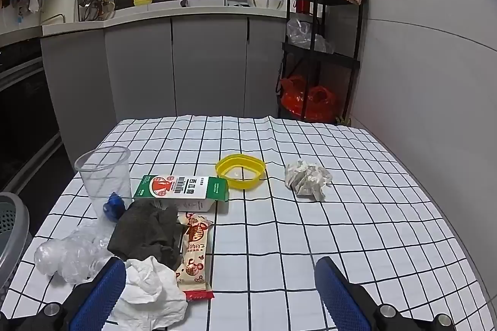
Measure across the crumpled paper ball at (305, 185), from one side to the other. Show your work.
Physical size ≈ 5.4 cm
Opposite edges: (302, 198), (311, 163)
Size in the image = √((311 − 302)² + (198 − 163)²) = 36 px
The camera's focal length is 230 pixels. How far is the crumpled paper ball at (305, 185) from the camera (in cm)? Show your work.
Depth = focal length × physical size ÷ size in the image = 230 × 5.4 ÷ 36 = 34.5 cm
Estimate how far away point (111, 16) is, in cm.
114.4
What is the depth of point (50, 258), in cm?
20.1
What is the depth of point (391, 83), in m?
0.492
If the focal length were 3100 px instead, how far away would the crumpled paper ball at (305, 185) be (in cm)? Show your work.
Depth = focal length × physical size ÷ size in the image = 3100 × 5.4 ÷ 36 = 465.0 cm
